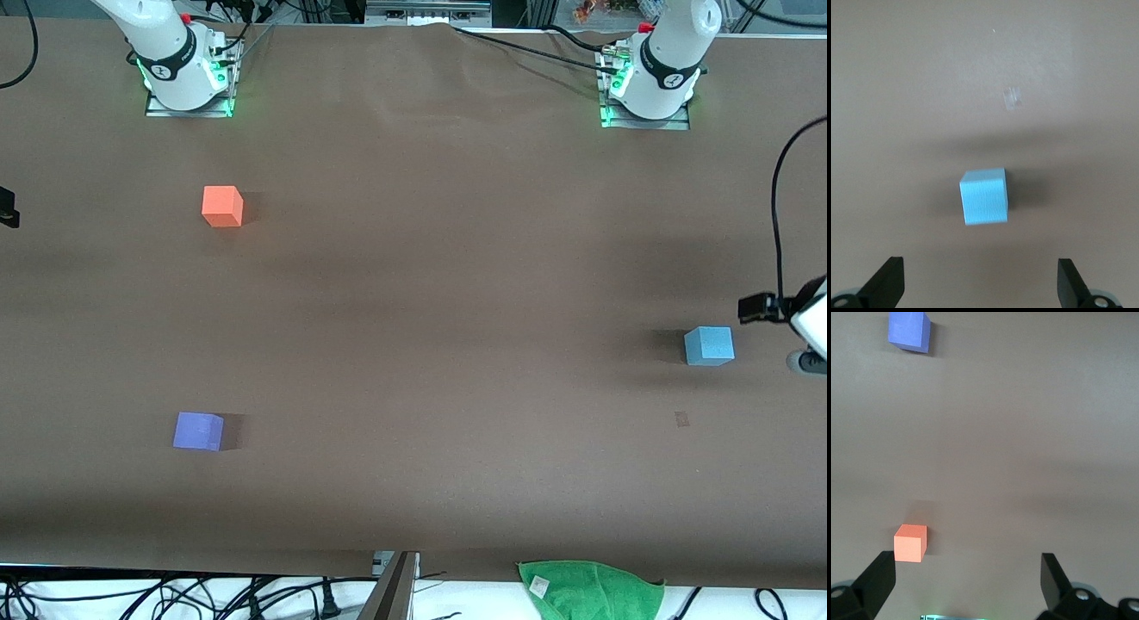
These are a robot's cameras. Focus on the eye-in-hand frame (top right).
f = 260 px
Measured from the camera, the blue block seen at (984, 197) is 34.9 centimeters away.
